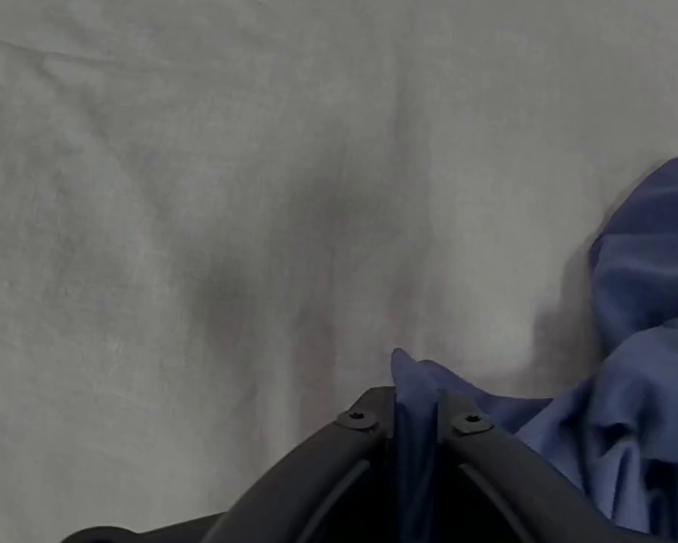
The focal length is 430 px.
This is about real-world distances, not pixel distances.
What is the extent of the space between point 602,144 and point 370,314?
0.18 m

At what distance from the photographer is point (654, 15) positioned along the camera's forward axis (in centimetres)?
30.6

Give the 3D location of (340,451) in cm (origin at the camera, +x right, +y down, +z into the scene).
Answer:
(-0.1, 3.6, 8.3)

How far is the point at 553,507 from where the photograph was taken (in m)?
0.06

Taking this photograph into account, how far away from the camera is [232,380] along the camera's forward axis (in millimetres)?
163

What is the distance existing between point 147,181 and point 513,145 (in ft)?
0.62

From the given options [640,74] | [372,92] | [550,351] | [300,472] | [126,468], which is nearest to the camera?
[300,472]

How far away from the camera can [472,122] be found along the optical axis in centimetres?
21.7

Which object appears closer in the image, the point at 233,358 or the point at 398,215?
the point at 233,358

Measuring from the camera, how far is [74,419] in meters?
0.15

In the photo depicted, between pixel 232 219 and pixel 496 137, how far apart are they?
5.73 inches

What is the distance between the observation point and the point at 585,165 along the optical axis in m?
0.22

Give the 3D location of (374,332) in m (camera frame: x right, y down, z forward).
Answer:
(0.014, 0.025, 0.174)

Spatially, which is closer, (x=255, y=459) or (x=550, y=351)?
(x=255, y=459)

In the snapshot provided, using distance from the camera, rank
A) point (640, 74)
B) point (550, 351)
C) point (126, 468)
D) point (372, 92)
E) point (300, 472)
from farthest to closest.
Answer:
1. point (640, 74)
2. point (372, 92)
3. point (550, 351)
4. point (126, 468)
5. point (300, 472)

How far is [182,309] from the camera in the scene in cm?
17.0

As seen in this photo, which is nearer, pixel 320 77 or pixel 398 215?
pixel 398 215

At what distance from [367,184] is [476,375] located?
0.10 m

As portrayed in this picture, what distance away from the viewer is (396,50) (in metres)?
0.23

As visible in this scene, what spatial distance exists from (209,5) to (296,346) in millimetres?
214

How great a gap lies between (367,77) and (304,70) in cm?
3.6

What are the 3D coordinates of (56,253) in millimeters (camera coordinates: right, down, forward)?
(-130, -3, 172)

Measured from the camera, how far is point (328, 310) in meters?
0.18
